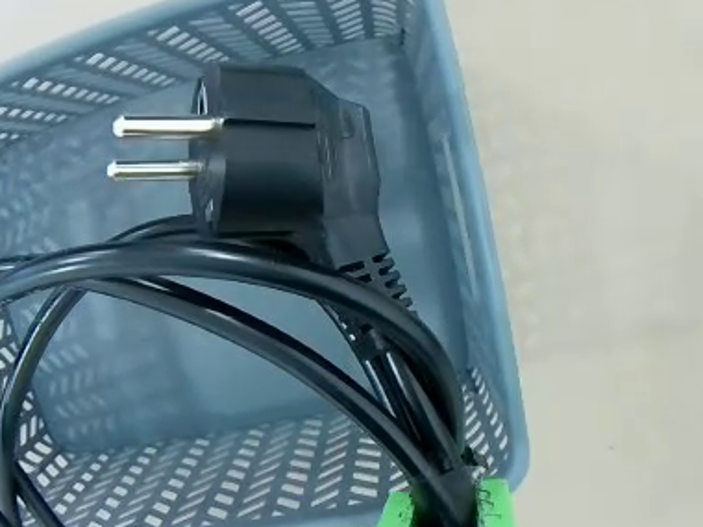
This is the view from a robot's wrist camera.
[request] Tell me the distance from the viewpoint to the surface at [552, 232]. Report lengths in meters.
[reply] 0.364
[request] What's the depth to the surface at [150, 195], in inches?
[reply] 14.9
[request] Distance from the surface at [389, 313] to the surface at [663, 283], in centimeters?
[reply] 29.2
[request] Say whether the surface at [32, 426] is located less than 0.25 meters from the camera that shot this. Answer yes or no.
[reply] No
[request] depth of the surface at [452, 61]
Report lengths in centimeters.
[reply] 23.4
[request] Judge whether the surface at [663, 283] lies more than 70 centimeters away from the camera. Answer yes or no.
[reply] No
